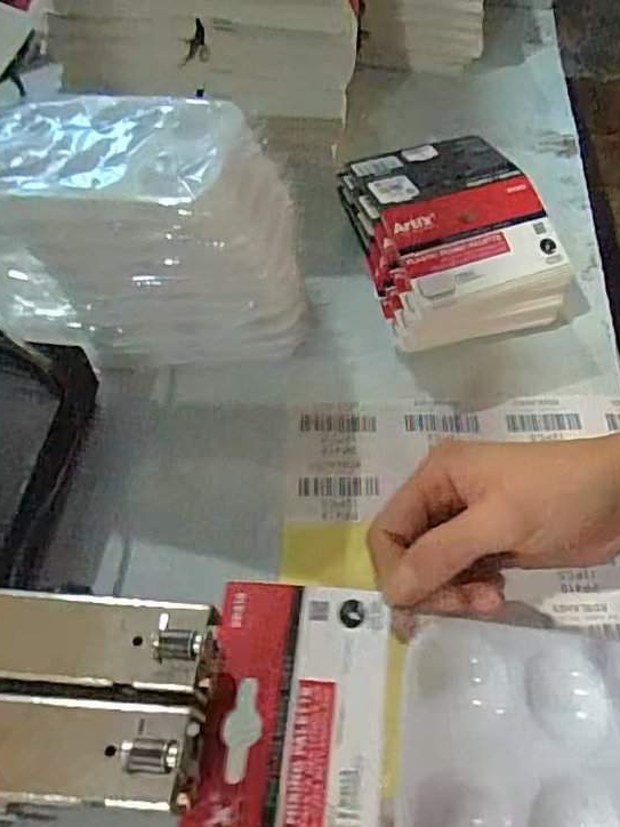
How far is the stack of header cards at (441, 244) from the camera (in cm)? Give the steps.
Edge pixels: (431, 143), (484, 338)
Physical size ≈ 13.2 cm
Size in pixels = √((484 - 431)² + (338 - 143)²) = 202 px
Focal length ≈ 680 px
Distance = focal length × physical size / size in pixels = 680 × 13.2 / 202 = 44.4 cm
